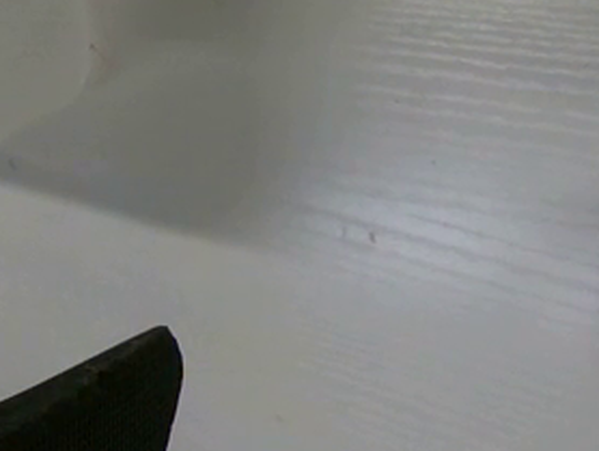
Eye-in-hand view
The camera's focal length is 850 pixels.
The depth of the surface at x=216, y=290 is 30.6 cm.
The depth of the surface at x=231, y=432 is 33.0 cm.
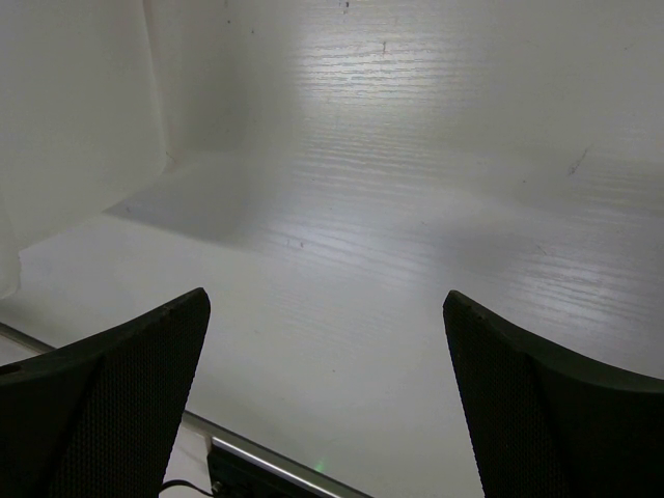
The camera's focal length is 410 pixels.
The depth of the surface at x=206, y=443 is 38.4 cm.
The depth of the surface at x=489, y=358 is 10.2 cm.
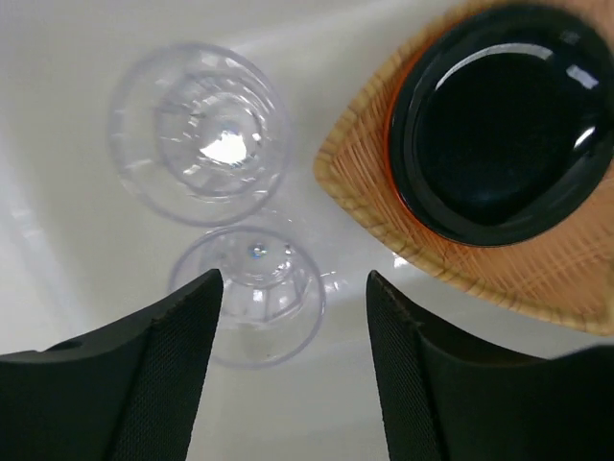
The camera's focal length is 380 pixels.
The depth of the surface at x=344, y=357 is 32.2 cm.
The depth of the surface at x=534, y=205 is 25.3 cm.
